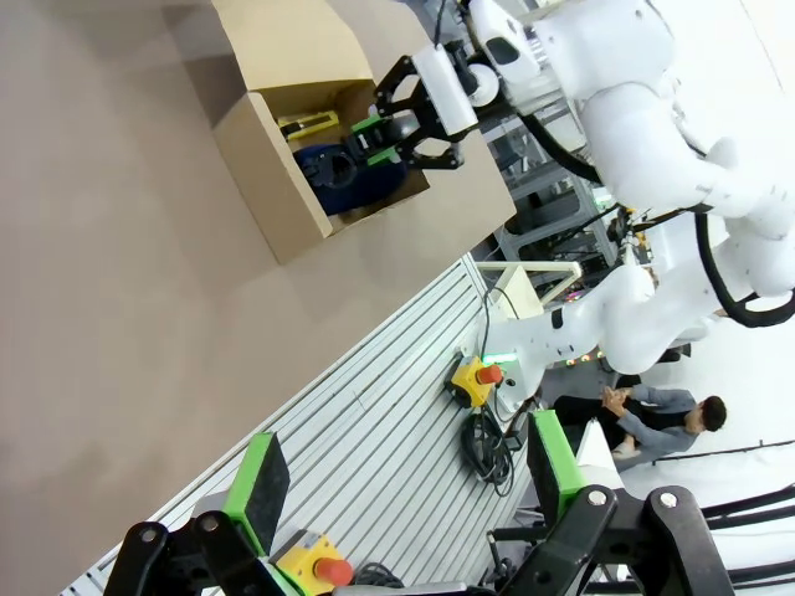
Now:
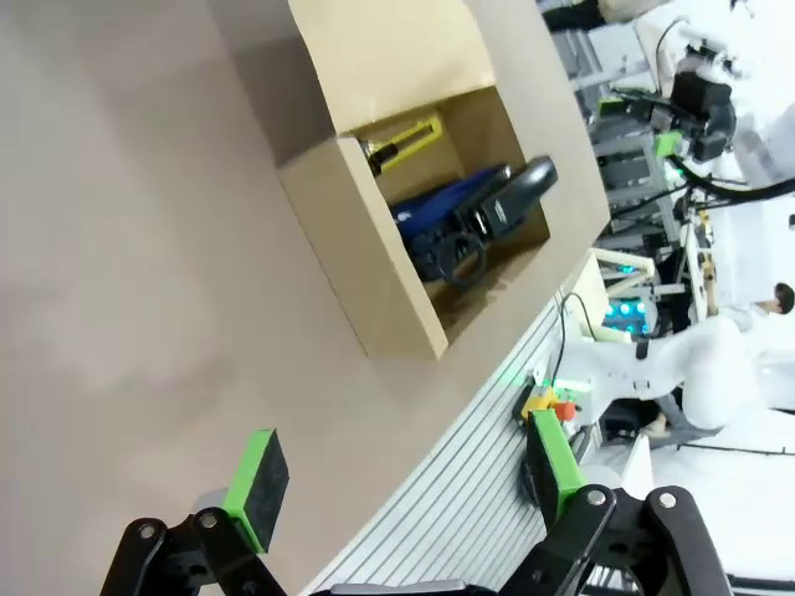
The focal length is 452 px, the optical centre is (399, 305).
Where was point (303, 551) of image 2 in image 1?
[226, 413]
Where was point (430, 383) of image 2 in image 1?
[337, 298]
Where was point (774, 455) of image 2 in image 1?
[752, 449]
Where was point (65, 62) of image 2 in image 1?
[79, 54]
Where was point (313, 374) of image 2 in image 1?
[236, 266]
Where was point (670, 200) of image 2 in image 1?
[602, 223]
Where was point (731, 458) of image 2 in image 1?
[711, 461]
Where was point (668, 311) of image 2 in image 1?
hidden
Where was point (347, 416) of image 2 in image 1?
[263, 305]
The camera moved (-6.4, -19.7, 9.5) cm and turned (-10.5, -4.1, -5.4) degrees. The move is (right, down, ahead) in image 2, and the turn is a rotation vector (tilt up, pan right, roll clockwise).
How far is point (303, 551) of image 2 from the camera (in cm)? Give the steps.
In image 1: (226, 413)
Lens distortion: too large to triangulate
Depth ≈ 34.0 cm
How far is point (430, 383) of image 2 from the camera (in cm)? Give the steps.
In image 1: (337, 298)
Lens distortion: small
Without the rotation = (337, 298) rotated by (10.5, 4.1, 5.4) degrees = (374, 210)
Shift in y = 210 - 383 = -173 px
Pixels from centre = 210 - 305 = -95 px
Depth = (focal length × move down - pixels from centre × move ahead) / shift = (452 × (-19.7) - (-95) × 9.5) / (-173) = (-8904.4 - (-902.5)) / (-173) = -8001.9 / (-173) = 46.3 cm
